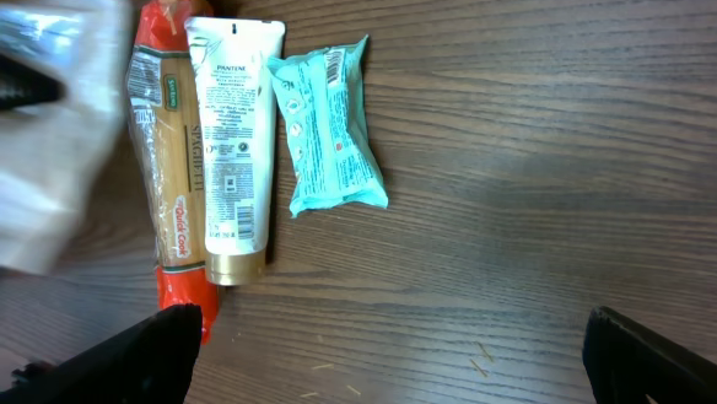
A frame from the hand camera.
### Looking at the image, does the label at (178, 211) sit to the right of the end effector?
No

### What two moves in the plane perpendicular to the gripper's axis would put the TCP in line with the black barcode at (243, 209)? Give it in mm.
It's 117 mm left and 81 mm down in the gripper's frame.

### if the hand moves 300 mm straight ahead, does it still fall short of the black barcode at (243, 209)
No

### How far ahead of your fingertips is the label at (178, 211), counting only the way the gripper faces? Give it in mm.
The label at (178, 211): 210 mm.

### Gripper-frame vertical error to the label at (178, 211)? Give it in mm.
The up/down move of the end effector in its own frame that lines it up with the label at (178, 211) is 86 mm down.

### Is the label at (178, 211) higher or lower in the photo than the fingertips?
In the photo, the label at (178, 211) appears higher than the fingertips.

